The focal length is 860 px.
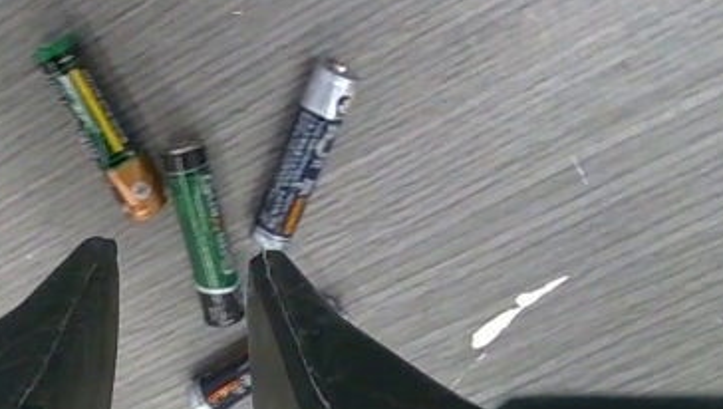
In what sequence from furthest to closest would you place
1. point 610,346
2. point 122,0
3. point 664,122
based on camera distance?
point 610,346
point 664,122
point 122,0

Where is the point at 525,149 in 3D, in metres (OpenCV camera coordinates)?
(0.034, -0.012, 0.196)

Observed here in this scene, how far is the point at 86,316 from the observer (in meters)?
0.106

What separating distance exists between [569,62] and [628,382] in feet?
0.267

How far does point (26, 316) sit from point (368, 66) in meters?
0.102

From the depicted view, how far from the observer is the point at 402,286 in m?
0.206

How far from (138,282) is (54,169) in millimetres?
34

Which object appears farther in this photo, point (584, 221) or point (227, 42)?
point (584, 221)

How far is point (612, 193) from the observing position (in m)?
0.203

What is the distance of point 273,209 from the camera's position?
186 mm

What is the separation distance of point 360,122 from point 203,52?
0.037 m

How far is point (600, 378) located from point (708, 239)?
0.041 metres

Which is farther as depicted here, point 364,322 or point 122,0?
point 364,322

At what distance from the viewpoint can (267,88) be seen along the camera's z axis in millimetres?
185

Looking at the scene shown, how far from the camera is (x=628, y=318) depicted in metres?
0.215

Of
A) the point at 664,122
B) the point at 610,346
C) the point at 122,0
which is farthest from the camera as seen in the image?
the point at 610,346

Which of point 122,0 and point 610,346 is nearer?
point 122,0

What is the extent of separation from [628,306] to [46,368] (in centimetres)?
15.8

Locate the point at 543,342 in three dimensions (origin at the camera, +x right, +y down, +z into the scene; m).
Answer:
(0.041, 0.032, 0.215)

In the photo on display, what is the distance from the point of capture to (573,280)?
0.210 metres

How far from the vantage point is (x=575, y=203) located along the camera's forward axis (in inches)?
7.97

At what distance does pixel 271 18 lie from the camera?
0.587 ft

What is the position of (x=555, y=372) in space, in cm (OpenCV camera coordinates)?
(4.5, 4.0, 21.9)
